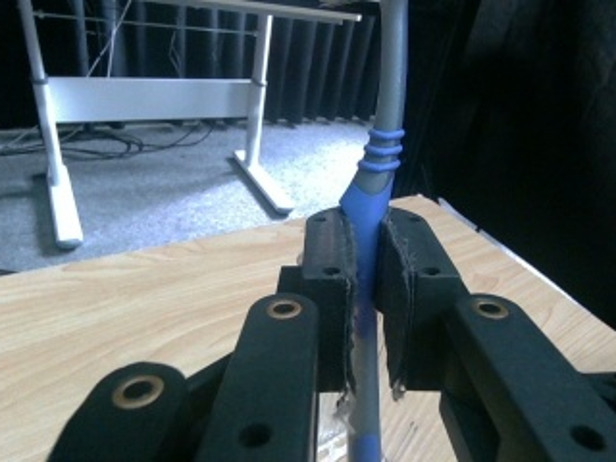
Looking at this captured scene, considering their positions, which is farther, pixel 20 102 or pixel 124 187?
pixel 20 102

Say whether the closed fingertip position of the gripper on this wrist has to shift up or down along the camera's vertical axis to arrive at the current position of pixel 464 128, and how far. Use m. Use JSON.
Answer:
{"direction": "up", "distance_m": 0.352}

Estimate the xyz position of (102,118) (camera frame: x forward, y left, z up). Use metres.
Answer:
(1.509, 0.728, 0.401)

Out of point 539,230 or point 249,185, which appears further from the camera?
point 249,185

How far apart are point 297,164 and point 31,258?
3.904ft

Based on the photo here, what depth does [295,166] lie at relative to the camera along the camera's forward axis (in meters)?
2.055

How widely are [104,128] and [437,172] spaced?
59.90 inches

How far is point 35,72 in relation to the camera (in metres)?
1.322

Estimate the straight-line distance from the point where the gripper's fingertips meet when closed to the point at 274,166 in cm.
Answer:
193.7

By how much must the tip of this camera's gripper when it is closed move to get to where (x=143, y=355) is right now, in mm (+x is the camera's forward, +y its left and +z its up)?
(216, 141, -94)

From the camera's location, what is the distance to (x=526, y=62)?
1184mm

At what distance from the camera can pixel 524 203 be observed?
4.117ft

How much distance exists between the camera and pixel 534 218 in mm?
1235

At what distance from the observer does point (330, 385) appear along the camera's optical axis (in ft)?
0.272

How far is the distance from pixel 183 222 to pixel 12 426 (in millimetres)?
1293

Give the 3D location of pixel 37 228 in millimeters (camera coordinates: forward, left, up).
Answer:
(1380, 875, 9)

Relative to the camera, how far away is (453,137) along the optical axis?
1442 millimetres

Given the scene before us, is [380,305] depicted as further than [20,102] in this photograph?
No

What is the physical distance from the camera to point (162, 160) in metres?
1.872

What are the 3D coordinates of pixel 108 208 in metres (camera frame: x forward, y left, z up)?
(1.514, 0.709, 0.079)

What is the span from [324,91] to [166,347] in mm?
2408

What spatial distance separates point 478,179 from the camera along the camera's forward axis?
4.536 feet

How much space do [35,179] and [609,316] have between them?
1955mm

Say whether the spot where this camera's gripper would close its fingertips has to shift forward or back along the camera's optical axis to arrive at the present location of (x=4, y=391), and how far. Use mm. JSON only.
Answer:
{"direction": "forward", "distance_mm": 176}

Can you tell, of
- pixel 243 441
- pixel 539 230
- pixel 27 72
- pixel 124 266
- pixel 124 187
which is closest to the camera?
pixel 243 441

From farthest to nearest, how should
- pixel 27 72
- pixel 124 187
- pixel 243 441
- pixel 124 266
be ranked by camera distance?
pixel 27 72 → pixel 124 187 → pixel 124 266 → pixel 243 441

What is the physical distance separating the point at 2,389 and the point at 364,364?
0.963 feet
